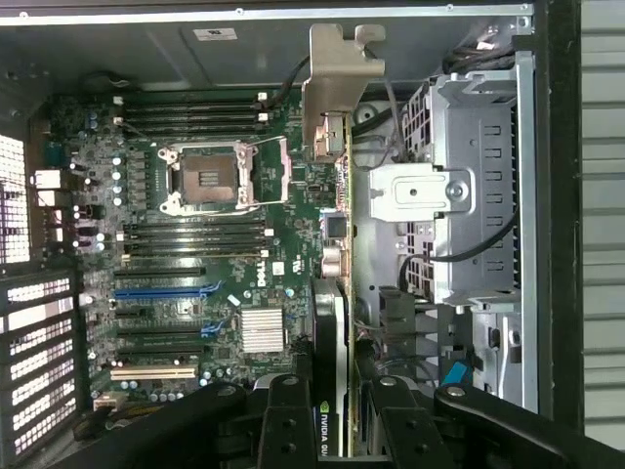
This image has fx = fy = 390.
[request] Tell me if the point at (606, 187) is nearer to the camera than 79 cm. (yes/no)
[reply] yes
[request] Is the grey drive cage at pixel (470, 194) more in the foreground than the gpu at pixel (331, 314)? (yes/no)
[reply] no
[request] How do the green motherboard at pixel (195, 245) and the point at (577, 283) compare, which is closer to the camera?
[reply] point at (577, 283)
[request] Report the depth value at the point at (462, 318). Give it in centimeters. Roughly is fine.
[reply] 32
